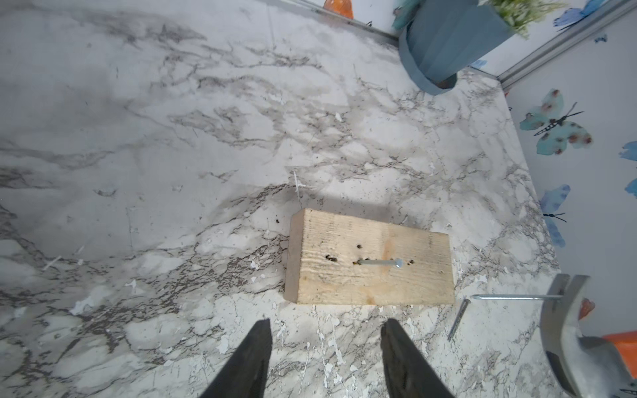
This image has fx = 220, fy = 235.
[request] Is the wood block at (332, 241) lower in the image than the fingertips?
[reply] no
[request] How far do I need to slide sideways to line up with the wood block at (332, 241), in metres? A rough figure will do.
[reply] right by 0.01
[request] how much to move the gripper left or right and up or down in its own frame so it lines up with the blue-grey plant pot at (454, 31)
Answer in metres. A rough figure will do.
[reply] right by 0.18 / up by 0.15
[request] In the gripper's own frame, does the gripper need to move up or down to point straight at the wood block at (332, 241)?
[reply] down
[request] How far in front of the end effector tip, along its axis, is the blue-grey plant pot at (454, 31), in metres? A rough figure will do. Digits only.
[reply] 0.32
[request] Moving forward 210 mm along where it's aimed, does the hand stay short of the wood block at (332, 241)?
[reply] no
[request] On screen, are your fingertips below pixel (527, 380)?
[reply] no
